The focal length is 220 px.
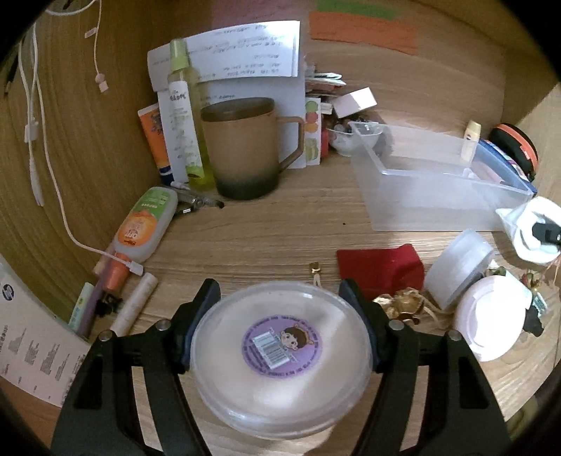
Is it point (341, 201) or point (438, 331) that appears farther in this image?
point (341, 201)

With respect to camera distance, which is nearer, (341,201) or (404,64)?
(341,201)

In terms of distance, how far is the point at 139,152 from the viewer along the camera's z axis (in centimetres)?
23.9

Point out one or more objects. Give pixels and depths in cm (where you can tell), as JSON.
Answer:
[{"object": "red box", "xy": [379, 270], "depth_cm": 17.2}, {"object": "tall yellow-green spray bottle", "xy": [184, 116], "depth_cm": 22.0}, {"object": "round clear container", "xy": [281, 354]}]

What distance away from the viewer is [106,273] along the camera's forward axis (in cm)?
16.2

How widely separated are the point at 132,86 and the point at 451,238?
1.487 ft

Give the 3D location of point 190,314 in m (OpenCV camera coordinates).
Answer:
(-0.038, 0.036, 0.080)

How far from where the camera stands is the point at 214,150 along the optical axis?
0.223 metres

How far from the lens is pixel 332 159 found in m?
0.342

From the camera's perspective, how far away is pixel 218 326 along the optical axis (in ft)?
0.242

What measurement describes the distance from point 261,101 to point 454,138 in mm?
319

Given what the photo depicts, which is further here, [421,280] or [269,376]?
[421,280]

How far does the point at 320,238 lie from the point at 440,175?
13.4 centimetres

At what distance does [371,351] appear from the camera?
6.7 centimetres

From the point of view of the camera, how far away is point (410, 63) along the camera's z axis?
27.0 centimetres

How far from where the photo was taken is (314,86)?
9.64 inches

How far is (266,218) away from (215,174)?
0.281 ft

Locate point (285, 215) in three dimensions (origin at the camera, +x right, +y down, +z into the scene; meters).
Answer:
(0.005, -0.014, 0.240)
